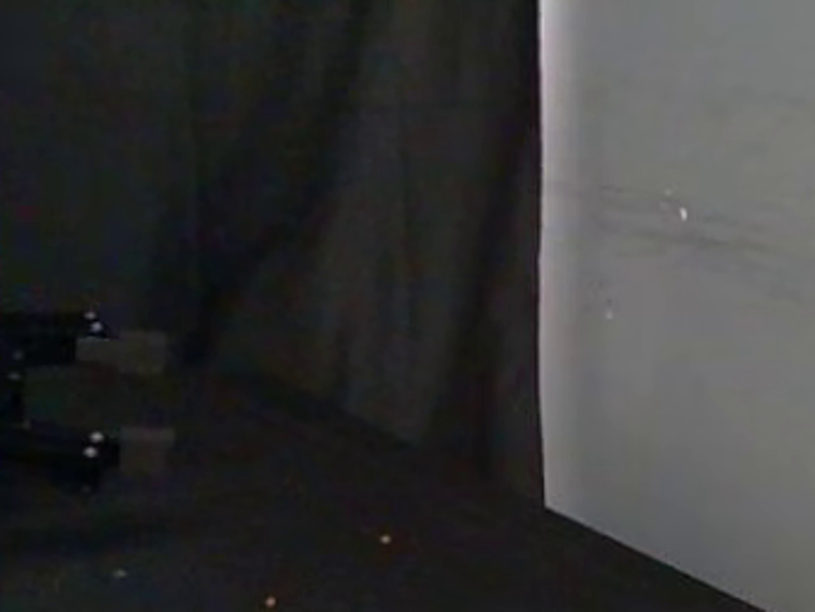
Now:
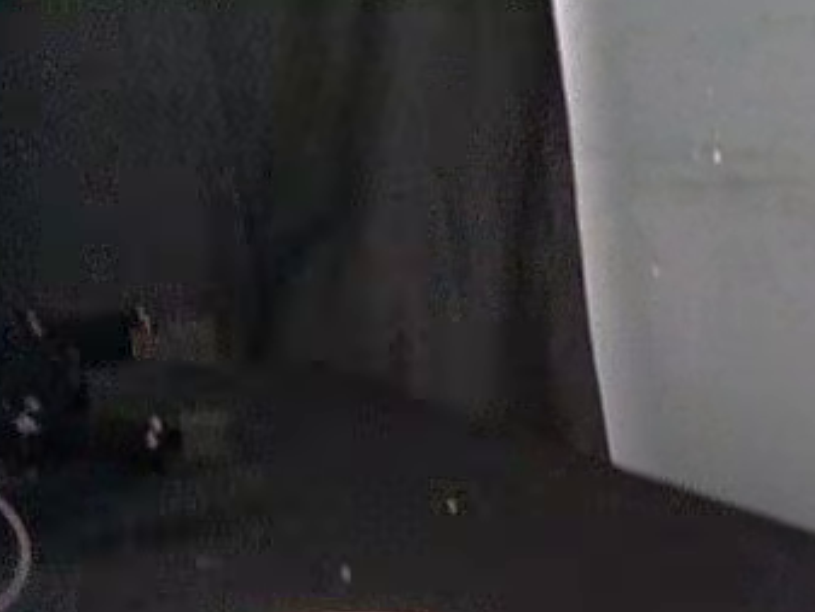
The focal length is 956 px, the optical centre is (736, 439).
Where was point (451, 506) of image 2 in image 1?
[384, 542]
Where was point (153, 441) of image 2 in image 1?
[91, 452]
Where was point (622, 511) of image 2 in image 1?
[557, 563]
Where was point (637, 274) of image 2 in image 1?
[591, 319]
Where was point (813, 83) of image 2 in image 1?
[785, 159]
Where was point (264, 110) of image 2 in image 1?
[235, 114]
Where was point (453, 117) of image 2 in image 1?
[426, 144]
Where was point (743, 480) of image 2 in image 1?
[675, 533]
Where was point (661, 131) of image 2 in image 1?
[631, 184]
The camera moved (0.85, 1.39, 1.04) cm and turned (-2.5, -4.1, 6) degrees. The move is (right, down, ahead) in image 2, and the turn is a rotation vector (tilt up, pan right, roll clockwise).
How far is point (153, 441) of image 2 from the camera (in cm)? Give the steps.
Same point in image 1: (91, 452)
Lens distortion: small
Without the rotation = (91, 452) rotated by (2.5, 4.1, -6) degrees = (189, 472)
Parallax in x = 189 − 153 = 36 px
Pixels from centre = 189 − 736 = -547 px
Depth = (focal length × move right − pixels from centre × move ahead) / parallax = (956 × 0.85 − (-547) × 1.04) / 36 = (812.6 − (-568.88)) / 36 = 1381.48 / 36 = 38.4 cm
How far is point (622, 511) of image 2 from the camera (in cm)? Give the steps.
Same point in image 1: (557, 563)
Lens distortion: small
Without the rotation = (557, 563) rotated by (2.5, 4.1, -6) degrees = (639, 534)
Parallax in y = 534 − 511 = 23 px
Pixels from centre = 534 − 439 = 95 px
Depth = (focal length × move down − pixels from centre × move ahead) / parallax = (956 × 1.39 − 95 × 1.04) / 23 = (1328.84 − 98.8) / 23 = 1230.04 / 23 = 53.5 cm
